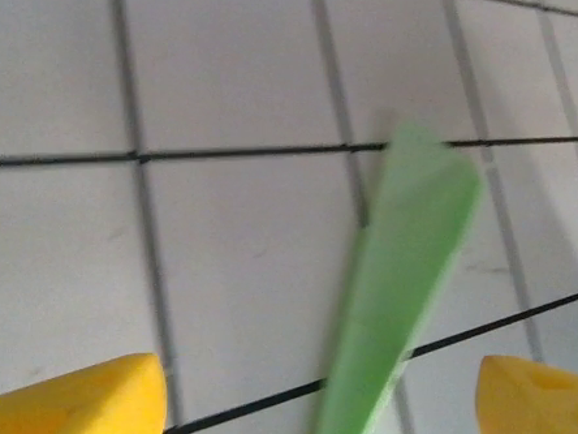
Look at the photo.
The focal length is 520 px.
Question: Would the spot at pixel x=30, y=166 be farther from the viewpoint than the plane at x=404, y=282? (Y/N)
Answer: N.

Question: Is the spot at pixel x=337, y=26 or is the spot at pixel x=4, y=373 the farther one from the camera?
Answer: The spot at pixel x=337, y=26.

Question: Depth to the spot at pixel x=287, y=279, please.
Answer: Approx. 8.5 inches.

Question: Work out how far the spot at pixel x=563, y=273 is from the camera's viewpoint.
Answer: Approx. 12.1 inches.

